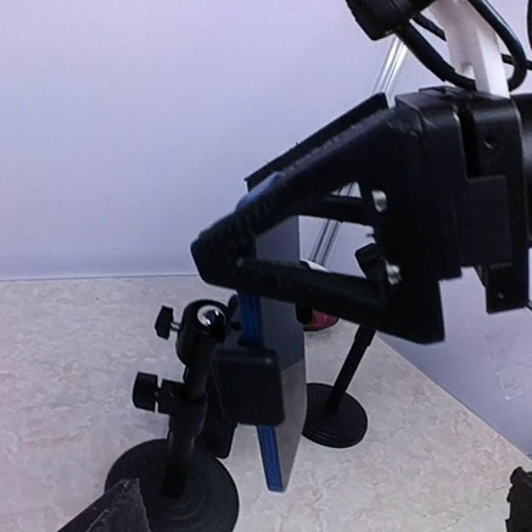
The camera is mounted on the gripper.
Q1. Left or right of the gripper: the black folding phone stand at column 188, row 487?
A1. Left.

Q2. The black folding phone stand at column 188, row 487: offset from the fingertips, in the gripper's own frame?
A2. Left 11.3cm / down 20.2cm / forward 15.8cm.

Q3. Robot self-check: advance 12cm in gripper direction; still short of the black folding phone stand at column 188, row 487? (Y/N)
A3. Y.

